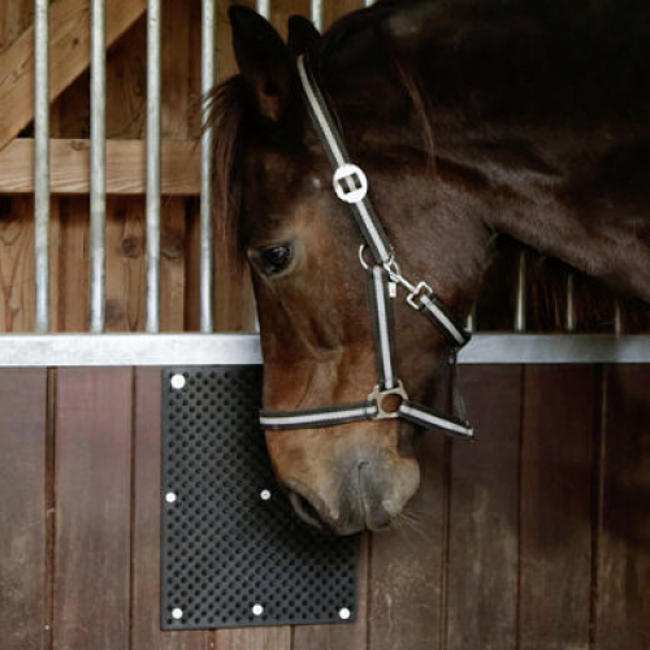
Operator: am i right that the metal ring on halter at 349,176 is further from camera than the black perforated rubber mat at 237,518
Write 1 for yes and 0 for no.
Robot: 0
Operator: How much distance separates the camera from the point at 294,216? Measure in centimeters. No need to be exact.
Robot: 203 centimeters.
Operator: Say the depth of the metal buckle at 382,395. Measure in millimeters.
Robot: 2042 millimeters.
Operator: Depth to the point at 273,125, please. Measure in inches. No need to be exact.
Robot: 80 inches.
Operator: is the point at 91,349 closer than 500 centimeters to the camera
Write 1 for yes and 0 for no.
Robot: 1
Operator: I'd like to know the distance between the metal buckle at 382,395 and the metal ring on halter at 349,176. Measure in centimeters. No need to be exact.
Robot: 30 centimeters.
